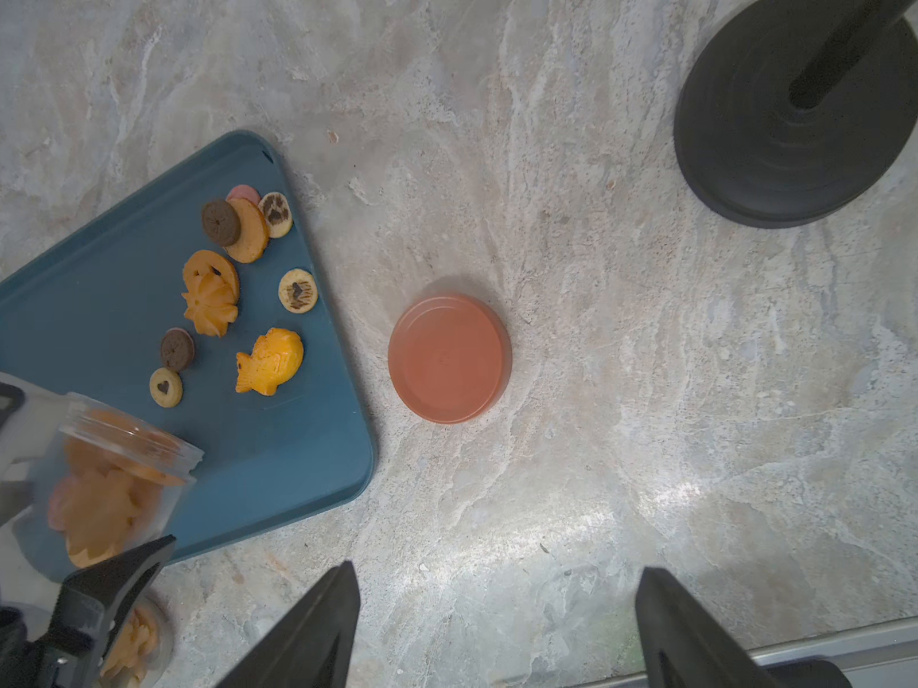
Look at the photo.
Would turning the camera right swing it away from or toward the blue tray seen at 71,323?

away from

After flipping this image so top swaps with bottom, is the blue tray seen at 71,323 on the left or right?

left

